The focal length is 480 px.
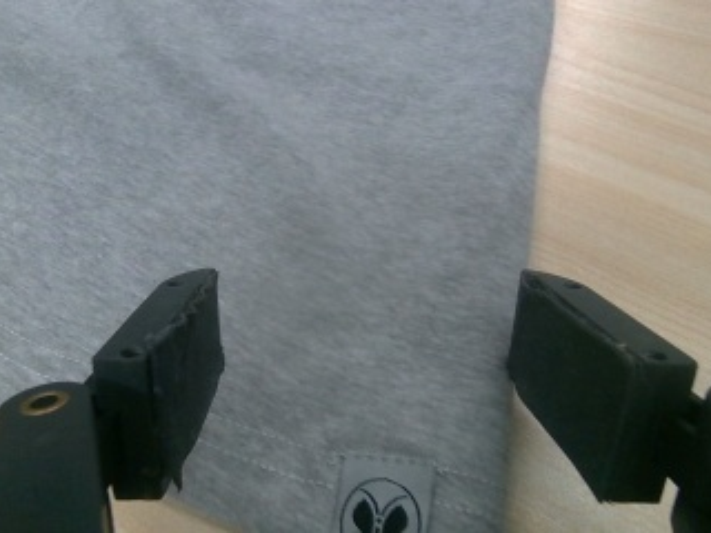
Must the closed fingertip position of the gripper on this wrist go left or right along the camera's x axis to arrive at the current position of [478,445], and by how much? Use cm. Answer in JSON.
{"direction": "right", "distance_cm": 2.7}

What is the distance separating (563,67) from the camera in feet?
0.555

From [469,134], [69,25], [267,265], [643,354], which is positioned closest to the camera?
[643,354]

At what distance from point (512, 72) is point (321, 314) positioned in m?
0.108

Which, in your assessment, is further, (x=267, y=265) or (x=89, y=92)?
(x=89, y=92)

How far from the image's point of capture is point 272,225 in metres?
0.141

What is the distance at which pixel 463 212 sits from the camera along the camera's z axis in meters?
0.142

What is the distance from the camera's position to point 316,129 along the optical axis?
15.7 centimetres

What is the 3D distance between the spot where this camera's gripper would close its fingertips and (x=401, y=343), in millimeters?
20

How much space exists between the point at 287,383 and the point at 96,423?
61 mm

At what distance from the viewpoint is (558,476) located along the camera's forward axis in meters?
0.110

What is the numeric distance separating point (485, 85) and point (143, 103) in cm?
11.8

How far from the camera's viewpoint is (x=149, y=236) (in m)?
0.140

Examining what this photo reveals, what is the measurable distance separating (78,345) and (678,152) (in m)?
0.182

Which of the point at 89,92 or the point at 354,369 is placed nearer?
the point at 354,369

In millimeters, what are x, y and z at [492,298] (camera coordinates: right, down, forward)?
(35, 8, 129)

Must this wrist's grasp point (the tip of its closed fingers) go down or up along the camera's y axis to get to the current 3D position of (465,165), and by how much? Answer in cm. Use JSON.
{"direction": "up", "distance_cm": 3.7}

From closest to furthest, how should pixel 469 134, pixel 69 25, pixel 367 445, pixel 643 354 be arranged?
pixel 643 354
pixel 367 445
pixel 469 134
pixel 69 25

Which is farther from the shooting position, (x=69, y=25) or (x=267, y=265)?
(x=69, y=25)

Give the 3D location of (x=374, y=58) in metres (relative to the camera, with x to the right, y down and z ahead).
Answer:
(0.006, -0.074, 0.173)

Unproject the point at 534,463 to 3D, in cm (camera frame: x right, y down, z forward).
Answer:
(4.0, 4.4, 11.1)

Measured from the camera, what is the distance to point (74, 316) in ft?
0.422

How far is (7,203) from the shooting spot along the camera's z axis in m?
0.146

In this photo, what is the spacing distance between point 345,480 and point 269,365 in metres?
0.033

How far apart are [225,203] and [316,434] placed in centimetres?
7.3

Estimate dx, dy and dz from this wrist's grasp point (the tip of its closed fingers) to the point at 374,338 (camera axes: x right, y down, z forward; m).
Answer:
(0.004, 0.012, 0.012)

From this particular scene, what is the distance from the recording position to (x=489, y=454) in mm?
111
